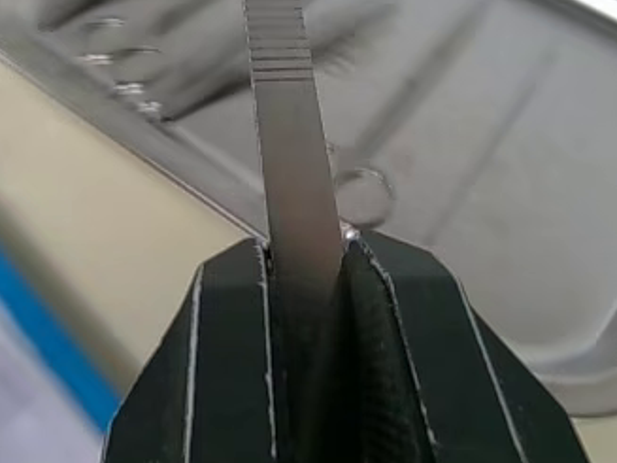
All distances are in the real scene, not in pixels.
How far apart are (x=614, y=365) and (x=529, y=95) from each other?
0.391ft

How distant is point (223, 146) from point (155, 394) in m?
0.218

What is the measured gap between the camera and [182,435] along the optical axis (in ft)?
0.207

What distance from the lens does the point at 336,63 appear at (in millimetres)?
309

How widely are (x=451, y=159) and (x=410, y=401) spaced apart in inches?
9.10

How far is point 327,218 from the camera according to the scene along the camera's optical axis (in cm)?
9.8

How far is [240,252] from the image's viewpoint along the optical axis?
0.287 ft

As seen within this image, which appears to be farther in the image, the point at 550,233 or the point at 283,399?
the point at 550,233

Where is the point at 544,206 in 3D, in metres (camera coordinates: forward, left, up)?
(0.284, -0.086, 0.009)

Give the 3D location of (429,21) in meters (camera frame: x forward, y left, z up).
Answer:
(0.327, -0.052, 0.091)

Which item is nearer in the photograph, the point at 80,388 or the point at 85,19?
the point at 80,388

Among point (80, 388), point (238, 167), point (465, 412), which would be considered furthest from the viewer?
point (238, 167)

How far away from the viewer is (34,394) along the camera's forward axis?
0.720ft

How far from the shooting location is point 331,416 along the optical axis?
0.085 m

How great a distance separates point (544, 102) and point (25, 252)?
0.211 metres

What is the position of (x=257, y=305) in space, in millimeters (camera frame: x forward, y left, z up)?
(76, 5, -7)

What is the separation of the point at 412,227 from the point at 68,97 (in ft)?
0.465

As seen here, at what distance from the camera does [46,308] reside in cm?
23.1

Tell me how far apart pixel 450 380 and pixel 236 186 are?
0.684ft

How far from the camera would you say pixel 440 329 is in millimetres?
73

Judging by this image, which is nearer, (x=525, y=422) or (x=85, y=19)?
(x=525, y=422)

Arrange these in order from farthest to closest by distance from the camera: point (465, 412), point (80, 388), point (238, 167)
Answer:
point (238, 167) > point (80, 388) > point (465, 412)

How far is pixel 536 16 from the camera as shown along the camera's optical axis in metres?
0.335
